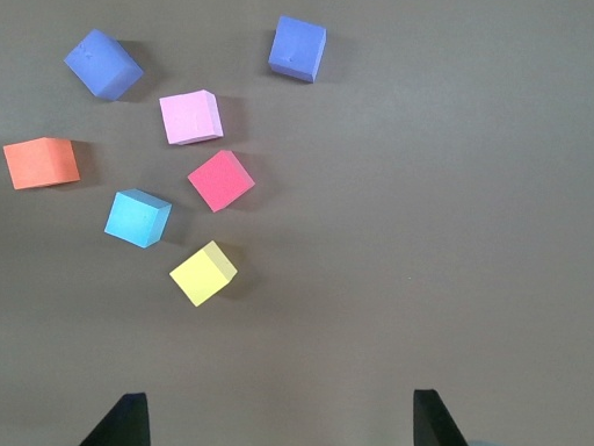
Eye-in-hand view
[INFO] the spot at pixel (586, 307) to the spot at pixel (34, 99) dist (centimetres): 87.4
[INFO] the spot at pixel (190, 285) to the spot at pixel (475, 364) dist (centimetres): 44.6
[INFO] the spot at pixel (464, 275) to the spot at pixel (139, 346) dist (centimetres): 51.5
